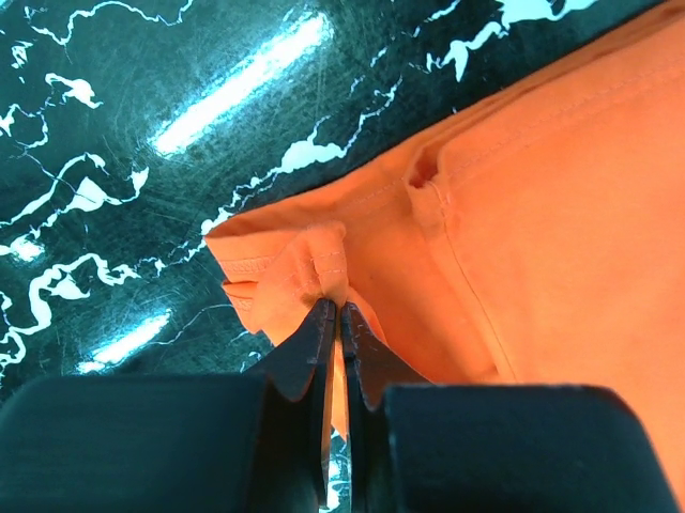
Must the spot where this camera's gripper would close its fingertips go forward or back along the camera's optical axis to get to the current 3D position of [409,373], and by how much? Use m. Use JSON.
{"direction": "back", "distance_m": 0.064}

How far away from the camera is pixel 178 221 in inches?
7.87

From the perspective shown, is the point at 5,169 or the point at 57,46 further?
the point at 5,169

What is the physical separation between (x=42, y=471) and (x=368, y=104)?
0.160 metres

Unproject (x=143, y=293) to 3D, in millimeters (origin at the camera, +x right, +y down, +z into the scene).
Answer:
(-107, 18, 223)

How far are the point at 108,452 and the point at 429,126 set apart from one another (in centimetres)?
16.2

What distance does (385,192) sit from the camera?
0.170 m

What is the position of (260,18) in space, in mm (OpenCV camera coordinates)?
(-31, -91, 156)

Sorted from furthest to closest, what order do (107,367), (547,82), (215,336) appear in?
1. (107,367)
2. (215,336)
3. (547,82)

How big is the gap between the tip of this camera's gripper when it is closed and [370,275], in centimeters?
4.8

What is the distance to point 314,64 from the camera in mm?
161

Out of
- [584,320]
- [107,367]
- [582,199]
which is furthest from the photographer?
[107,367]

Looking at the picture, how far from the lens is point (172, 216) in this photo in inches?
7.84

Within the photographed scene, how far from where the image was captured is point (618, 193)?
16.4cm

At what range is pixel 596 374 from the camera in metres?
0.207

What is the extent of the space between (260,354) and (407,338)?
0.083 m

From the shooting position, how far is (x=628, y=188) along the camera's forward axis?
163mm

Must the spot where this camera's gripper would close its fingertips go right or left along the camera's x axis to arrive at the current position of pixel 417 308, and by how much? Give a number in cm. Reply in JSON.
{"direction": "right", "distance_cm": 3.7}

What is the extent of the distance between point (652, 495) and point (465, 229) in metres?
0.151

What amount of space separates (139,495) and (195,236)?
0.186 metres

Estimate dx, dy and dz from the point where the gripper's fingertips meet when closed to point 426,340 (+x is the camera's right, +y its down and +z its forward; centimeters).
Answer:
(4.3, 2.1, 6.0)

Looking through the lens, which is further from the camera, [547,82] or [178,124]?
[178,124]

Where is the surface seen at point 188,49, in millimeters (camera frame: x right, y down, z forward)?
(-61, -84, 164)

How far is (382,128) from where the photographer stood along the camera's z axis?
17.0 centimetres

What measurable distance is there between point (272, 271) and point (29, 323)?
0.575ft

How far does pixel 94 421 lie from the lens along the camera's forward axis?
0.103 feet

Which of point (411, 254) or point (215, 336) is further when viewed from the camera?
point (215, 336)
